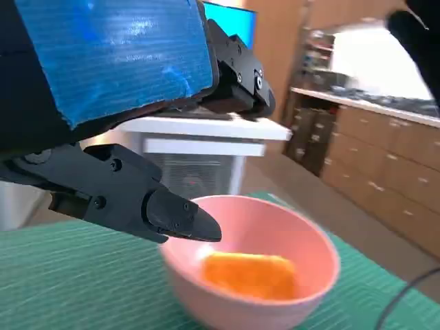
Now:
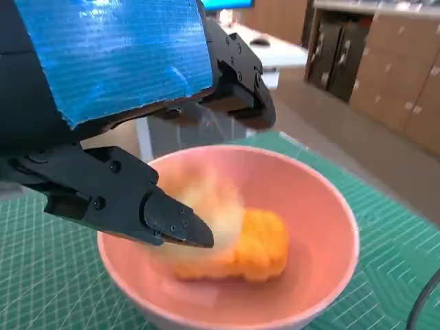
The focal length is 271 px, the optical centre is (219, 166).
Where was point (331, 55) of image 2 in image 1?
[306, 134]
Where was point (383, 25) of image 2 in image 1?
[348, 114]
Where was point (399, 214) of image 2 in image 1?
[365, 262]
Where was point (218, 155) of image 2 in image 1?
[233, 200]
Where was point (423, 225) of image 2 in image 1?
[383, 272]
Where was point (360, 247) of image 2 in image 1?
[336, 284]
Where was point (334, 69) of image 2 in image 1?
[308, 147]
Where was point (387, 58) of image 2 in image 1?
[353, 142]
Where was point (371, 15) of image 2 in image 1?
[339, 104]
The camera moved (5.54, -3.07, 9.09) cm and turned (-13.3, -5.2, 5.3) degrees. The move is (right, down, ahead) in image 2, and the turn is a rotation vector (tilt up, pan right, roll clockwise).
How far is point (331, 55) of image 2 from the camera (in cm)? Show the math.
In image 1: (306, 134)
Lens distortion: small
Without the rotation = (306, 134) rotated by (13.3, 5.2, -5.3) degrees = (334, 55)
Shift in x = 334 − 331 = 3 px, too small to triangulate
Depth by eye ≈ 284.1 cm
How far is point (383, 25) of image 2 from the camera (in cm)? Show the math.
In image 1: (348, 114)
Lens distortion: small
Without the rotation = (348, 114) rotated by (13.3, 5.2, -5.3) degrees = (383, 25)
Shift in x = 383 − 383 = 0 px, too small to triangulate
Depth by eye ≈ 220.3 cm
